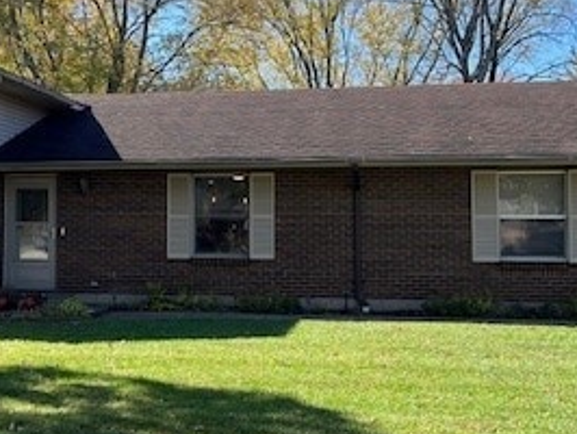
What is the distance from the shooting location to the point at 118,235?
1690cm

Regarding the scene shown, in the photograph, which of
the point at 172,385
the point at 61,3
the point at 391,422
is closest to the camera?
the point at 391,422

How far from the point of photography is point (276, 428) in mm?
6859

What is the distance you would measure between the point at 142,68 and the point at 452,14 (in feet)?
34.2

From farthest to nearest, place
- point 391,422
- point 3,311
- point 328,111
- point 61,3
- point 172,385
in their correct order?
point 61,3, point 328,111, point 3,311, point 172,385, point 391,422

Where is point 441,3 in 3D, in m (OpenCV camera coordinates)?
(5.02, -7.11, 34.09)

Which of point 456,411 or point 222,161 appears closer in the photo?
point 456,411

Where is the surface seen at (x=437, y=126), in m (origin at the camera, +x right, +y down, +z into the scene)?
(2.47, -1.52, 17.34)

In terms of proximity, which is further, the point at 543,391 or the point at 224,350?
the point at 224,350

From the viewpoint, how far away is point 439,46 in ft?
113

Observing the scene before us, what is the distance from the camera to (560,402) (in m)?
8.08

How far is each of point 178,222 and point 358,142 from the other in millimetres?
3260

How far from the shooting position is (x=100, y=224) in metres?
17.0

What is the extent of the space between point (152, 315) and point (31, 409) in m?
7.37

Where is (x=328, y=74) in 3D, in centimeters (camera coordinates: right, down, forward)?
(131, -479, 3415)

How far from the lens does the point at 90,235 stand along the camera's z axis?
55.6 ft

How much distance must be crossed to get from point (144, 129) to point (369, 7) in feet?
58.0

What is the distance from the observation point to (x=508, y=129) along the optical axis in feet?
55.6

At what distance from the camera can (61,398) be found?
7.94 metres

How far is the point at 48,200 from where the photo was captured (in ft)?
56.8

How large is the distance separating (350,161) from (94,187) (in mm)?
4387

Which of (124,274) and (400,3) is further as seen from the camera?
(400,3)

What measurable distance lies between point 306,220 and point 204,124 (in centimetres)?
289
